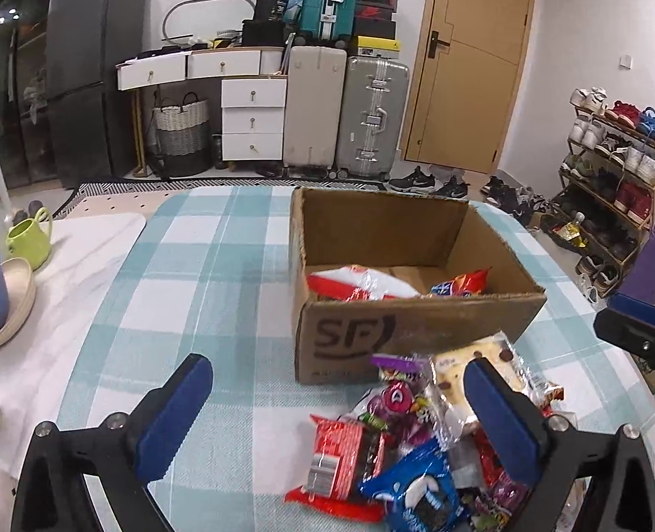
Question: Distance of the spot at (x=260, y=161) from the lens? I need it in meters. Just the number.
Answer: 1.695

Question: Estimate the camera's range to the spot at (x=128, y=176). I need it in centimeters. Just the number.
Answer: 157.5

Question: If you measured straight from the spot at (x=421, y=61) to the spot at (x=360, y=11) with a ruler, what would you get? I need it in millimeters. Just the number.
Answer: 667

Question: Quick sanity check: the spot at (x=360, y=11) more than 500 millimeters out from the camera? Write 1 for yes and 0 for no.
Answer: 1

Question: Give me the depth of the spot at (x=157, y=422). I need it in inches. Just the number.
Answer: 2.6

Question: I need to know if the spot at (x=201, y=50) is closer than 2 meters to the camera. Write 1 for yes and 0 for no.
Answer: 1

